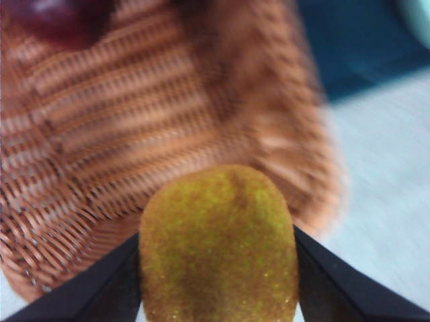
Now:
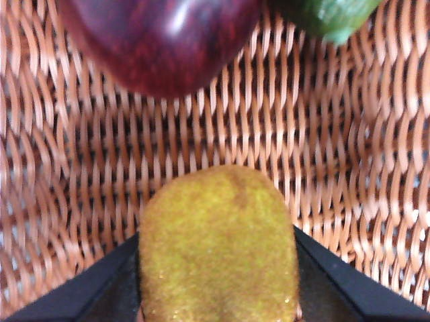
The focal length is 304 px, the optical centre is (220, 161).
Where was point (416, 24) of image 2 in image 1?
out of view
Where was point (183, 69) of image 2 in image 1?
[78, 26]
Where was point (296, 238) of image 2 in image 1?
on the gripper
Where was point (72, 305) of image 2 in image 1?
on the gripper
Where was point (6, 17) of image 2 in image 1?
out of view
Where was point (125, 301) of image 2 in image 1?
on the gripper
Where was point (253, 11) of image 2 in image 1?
out of view
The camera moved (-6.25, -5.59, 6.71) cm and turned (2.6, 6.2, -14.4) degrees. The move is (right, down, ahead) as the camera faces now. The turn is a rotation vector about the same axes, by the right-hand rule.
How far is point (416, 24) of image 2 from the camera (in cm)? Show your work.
In image 1: out of view, so can't triangulate
Depth by eye ≈ 10.6 cm
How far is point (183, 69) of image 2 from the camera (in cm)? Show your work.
In image 1: (78, 26)
Lens distortion: small
With the camera's turn undone = (78, 26) rotated by (-2.6, -6.2, 14.4) degrees = (78, 0)
Parallax in x = 78 − 183 = -105 px
Pixels from centre = 78 − 220 = -142 px
Depth = (focal length × move right − pixels from centre × move ahead) / parallax = (304 × (-6.25) − (-142) × 6.71) / (-105) = (-1900 − (-952.82)) / (-105) = -947.18 / (-105) = 9.0 cm
